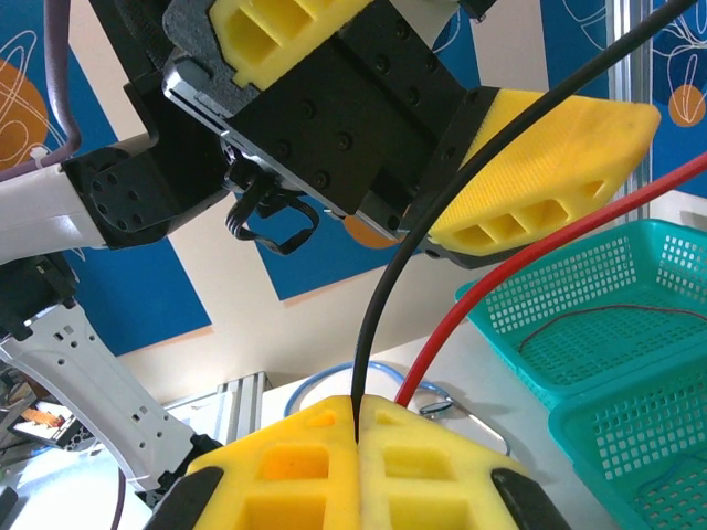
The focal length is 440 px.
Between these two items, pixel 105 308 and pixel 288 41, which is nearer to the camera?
pixel 288 41

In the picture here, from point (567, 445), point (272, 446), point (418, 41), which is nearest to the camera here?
point (272, 446)

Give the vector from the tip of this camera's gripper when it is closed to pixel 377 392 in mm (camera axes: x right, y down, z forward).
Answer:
(38, 162, 571)

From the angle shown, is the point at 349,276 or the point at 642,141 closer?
the point at 642,141

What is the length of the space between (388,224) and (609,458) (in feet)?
1.36

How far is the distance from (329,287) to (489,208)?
2.092ft

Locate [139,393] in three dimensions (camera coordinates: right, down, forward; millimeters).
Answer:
(-211, 129, 431)

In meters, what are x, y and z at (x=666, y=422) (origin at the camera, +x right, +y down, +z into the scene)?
(0.320, 0.160, 0.436)

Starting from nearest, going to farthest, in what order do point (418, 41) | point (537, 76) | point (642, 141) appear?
1. point (642, 141)
2. point (418, 41)
3. point (537, 76)

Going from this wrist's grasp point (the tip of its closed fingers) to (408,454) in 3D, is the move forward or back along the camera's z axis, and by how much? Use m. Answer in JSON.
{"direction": "back", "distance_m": 0.022}

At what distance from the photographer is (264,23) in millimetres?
85

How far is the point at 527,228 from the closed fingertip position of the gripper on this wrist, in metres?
0.07

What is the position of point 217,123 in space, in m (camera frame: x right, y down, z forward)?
(-0.038, -0.040, 0.122)

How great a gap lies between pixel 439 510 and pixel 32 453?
3.189 ft

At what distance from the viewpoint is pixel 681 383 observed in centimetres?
42.8

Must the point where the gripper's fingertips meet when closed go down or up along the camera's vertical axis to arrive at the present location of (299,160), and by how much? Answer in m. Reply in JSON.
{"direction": "up", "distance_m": 0.065}

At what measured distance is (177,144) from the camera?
214 mm

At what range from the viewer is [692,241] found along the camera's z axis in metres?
0.61

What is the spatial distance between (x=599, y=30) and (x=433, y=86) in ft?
2.23

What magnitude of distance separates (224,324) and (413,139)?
66.1 cm

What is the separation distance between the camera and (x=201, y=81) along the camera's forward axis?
10.3 cm

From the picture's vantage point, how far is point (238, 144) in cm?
13.0

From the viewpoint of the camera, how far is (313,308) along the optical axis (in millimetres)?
763

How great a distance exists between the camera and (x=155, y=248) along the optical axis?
684 millimetres

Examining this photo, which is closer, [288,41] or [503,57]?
[288,41]

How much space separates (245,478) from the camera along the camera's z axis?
6.1 cm

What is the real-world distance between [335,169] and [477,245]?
0.167 feet
